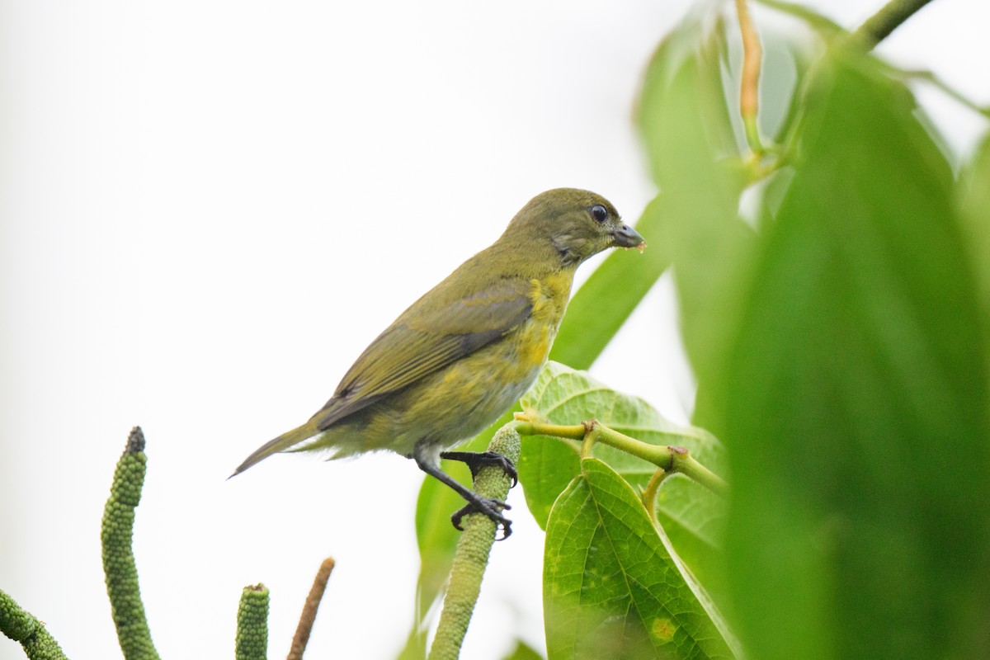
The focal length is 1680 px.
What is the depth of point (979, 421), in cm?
19.8
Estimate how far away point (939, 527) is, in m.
0.200
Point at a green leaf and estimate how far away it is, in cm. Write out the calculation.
Location: (697, 180)
Opposite edges: (685, 23), (709, 379)
Size in pixels = √((709 − 685)² + (379 − 23)²) = 357 px
Actual size ≈ 6.8 cm
Distance = focal length × actual size ÷ size in pixels = 1680 × 6.8 ÷ 357 = 32.0 cm
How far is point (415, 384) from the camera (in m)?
0.447
